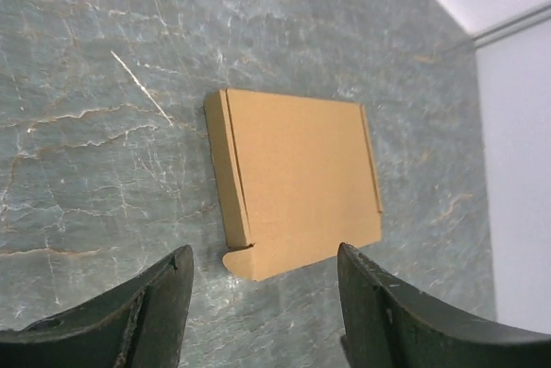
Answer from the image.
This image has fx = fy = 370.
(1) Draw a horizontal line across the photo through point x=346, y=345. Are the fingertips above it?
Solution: yes
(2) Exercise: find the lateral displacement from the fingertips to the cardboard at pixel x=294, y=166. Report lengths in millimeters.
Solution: right by 27 millimeters
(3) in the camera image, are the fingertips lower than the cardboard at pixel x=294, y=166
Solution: yes
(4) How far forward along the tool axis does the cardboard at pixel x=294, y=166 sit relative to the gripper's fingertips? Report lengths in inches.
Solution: ~6.7 inches
